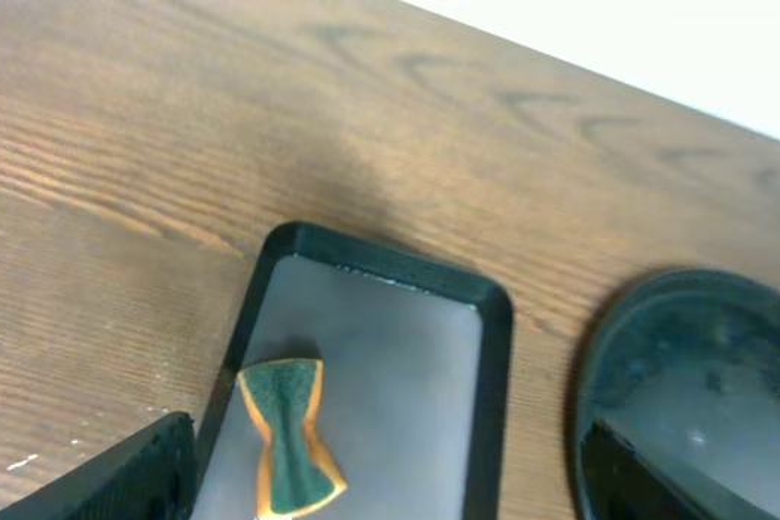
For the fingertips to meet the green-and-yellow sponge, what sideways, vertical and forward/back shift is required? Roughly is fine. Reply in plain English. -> 0.05 m to the left, 0.16 m down and 0.13 m forward.
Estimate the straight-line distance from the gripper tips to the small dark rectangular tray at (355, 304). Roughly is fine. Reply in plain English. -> The small dark rectangular tray is 0.27 m away.
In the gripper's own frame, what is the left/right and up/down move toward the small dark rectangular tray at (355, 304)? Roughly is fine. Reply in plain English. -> It's 0.03 m to the left and 0.11 m down in the gripper's frame.
